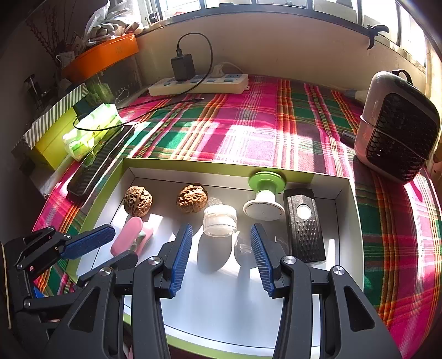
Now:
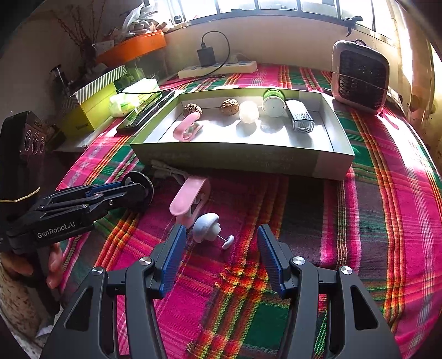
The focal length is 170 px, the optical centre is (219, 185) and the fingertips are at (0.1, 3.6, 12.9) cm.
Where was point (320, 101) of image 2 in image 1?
[341, 188]
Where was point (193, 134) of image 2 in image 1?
[138, 251]
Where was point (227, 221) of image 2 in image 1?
out of view
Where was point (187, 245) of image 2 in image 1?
out of view
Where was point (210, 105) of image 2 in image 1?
[168, 177]
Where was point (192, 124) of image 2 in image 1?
[135, 240]
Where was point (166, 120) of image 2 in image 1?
[108, 208]
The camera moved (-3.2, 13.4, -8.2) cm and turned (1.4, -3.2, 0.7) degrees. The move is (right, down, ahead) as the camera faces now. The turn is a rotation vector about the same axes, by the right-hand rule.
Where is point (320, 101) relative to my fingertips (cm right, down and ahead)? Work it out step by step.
Match in image 1: (341, 188)
Lens distortion: too large to triangulate
Depth ~ 20.5 cm
Right of the camera ~ 15.4 cm
Down from the camera ~ -12.9 cm
From the fingertips = (right, down, depth) - fingertips = (15.4, -12.9, 20.5) - (0.1, 3.6, 12.9) = (15.3, -16.5, 7.6) cm
Between the fingers? no
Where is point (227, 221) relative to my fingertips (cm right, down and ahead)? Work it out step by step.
Match in image 1: out of view, so can't triangulate
Depth ~ 14.2 cm
Right of the camera = (x - centre x) * depth / focal length = (227 - 219) * 14.2 / 170 = 0.7 cm
Down from the camera = (y - centre y) * depth / focal length = (221 - 185) * 14.2 / 170 = 3.0 cm
From the fingertips = (right, down, depth) - fingertips = (0.7, 3.0, 14.2) - (0.1, 3.6, 12.9) = (0.6, -0.6, 1.3) cm
Between the fingers? maybe
